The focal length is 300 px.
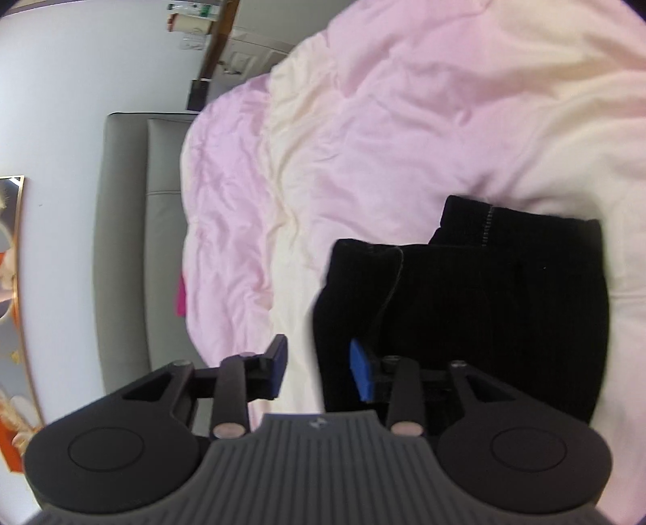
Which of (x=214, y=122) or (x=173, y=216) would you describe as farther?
(x=173, y=216)

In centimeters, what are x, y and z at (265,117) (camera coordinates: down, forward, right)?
(-28.4, 50.9, -10.0)

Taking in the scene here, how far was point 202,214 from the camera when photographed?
27.93 inches

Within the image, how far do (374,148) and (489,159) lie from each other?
0.136 m

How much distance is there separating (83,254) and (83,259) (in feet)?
0.061

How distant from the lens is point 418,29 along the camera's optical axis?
0.195 meters

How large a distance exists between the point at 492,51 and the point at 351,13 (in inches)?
7.30

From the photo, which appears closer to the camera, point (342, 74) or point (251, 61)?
point (342, 74)

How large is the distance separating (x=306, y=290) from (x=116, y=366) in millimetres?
1048

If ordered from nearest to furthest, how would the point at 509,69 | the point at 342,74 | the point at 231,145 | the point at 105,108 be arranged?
the point at 509,69 < the point at 342,74 < the point at 231,145 < the point at 105,108

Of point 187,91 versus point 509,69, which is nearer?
point 509,69

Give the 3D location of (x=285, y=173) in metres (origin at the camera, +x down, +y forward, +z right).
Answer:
(-0.149, 0.450, -0.051)

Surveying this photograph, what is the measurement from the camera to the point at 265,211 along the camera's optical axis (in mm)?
561

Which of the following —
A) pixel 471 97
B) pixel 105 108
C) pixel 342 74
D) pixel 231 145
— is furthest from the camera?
pixel 105 108

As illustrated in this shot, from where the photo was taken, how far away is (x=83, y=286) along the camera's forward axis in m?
1.000

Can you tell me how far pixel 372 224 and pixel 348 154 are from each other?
0.316 feet

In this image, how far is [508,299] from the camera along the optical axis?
172 millimetres

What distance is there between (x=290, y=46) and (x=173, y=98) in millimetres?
563

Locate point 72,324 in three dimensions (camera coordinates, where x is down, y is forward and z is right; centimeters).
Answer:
(23.2, 98.1, -106.2)

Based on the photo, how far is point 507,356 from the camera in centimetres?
16.3

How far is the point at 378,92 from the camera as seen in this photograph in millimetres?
278

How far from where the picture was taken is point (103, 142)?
91.0cm

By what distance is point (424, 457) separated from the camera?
0.153 feet
